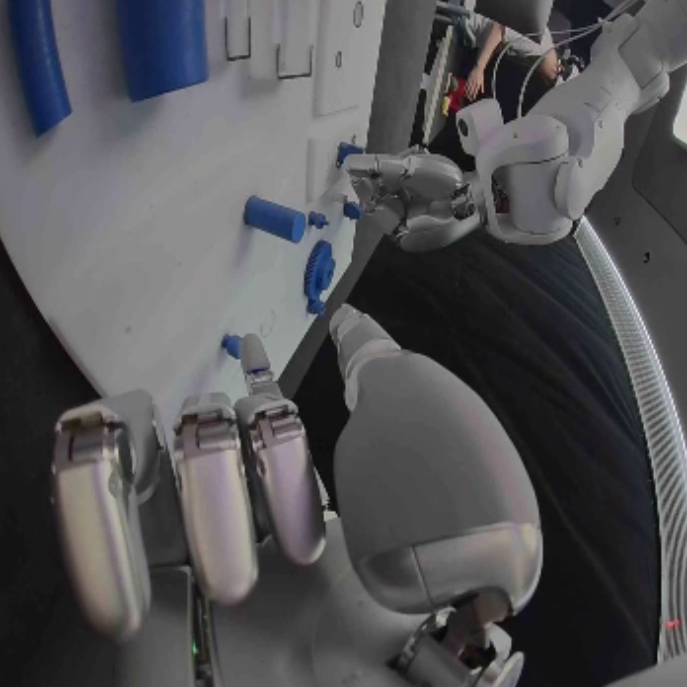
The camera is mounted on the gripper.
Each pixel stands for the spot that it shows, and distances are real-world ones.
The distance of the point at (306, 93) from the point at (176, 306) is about 0.17 m.
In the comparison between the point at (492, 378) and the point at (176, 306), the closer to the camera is the point at (176, 306).
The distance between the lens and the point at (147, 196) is 0.09 m.
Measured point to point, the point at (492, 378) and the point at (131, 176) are 1.08 m apart.
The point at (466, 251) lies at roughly 1.39 m from the camera.
